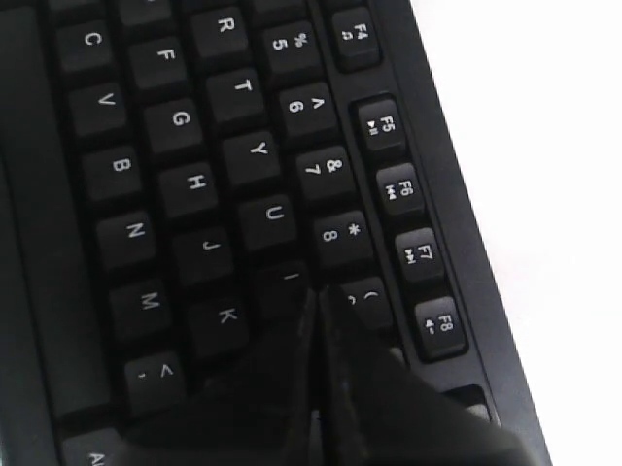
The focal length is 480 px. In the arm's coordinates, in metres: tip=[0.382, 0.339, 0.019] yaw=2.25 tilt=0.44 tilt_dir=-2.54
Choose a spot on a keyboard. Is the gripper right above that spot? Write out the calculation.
Keyboard: pixel (176, 127)
Spot straight below the gripper: (314, 342)
Error right in the picture ≈ -0.040 m
Error up in the picture ≈ 0.058 m
Picture right, in the arm's axes = (cos(yaw), sin(yaw)) = (cos(2.25), sin(2.25)) = (-0.628, 0.778)
Picture up, in the arm's axes = (-sin(yaw), cos(yaw)) = (-0.778, -0.628)
Move = error right × picture right + error up × picture up = -0.040 × (-0.628, 0.778) + 0.058 × (-0.778, -0.628) = (-0.020, -0.068) m
Goal = tip + move = (0.382, 0.339) + (-0.020, -0.068) = (0.362, 0.271) m
Distance to move = √((-0.020)² + (-0.068)²) = 0.071 m
Lined up (within 0.02 m)? 0.071 ≥ 0.02, so no
